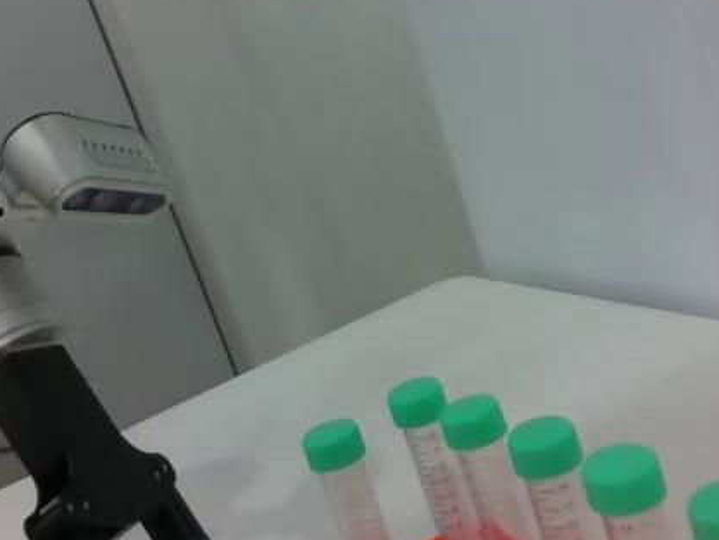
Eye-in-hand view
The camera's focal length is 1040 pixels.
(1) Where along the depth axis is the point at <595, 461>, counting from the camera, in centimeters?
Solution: about 29 cm
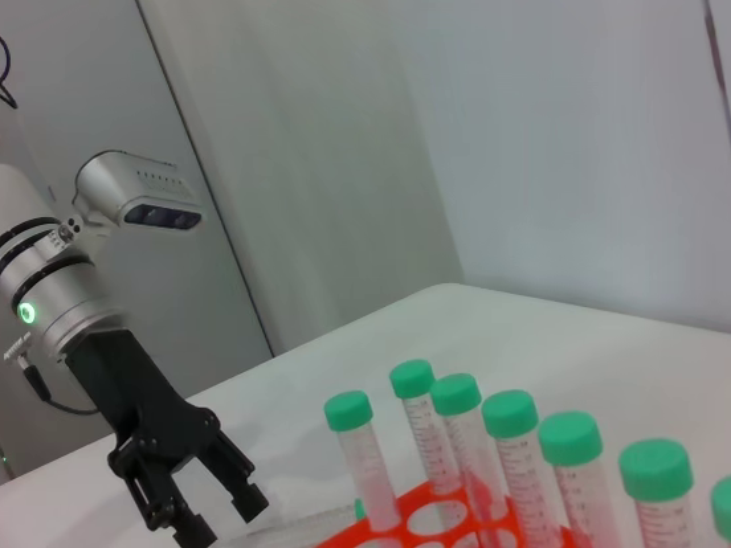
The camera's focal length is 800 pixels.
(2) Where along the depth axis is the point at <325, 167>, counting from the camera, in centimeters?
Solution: about 132 cm
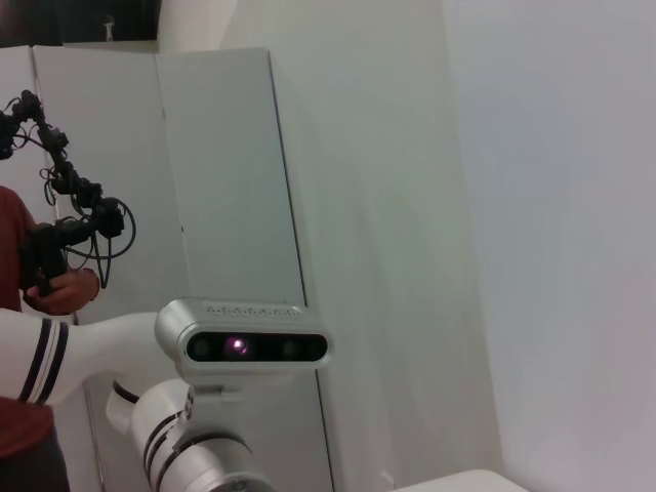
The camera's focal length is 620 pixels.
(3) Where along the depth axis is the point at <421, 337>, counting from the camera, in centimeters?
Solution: about 120 cm
